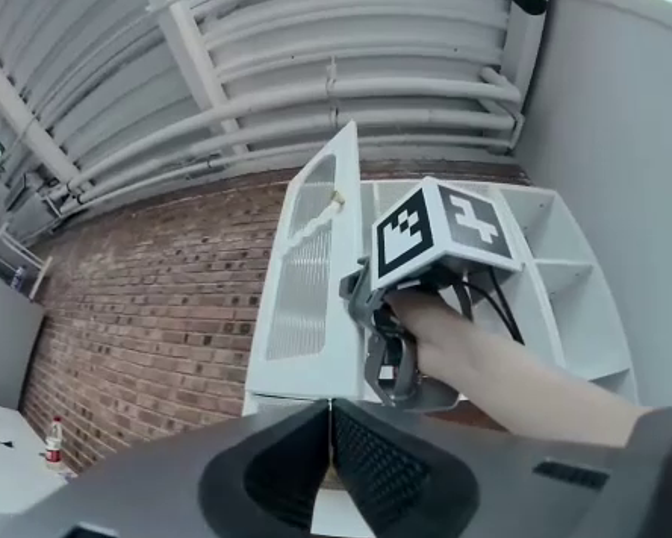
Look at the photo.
Input: In this picture, how far from the camera is the point at x=191, y=215?
Output: The point at x=191, y=215 sits about 1263mm away.
Input: Compare the point at x=373, y=190 with the point at x=255, y=359: which one is closer to the camera?
Output: Should be the point at x=255, y=359.
Input: Measure how far the point at x=146, y=403 and the point at x=324, y=114 are from each other.
Output: approx 1604mm
Input: Can you tell me which is farther away, the point at x=324, y=114 or the point at x=230, y=408?
Output: The more distant is the point at x=324, y=114.
Input: Find the depth of the point at x=146, y=403.
Output: That's 677mm.
Input: Tell me the distance between the camera and the point at x=439, y=165.
Output: Maybe 1240mm.
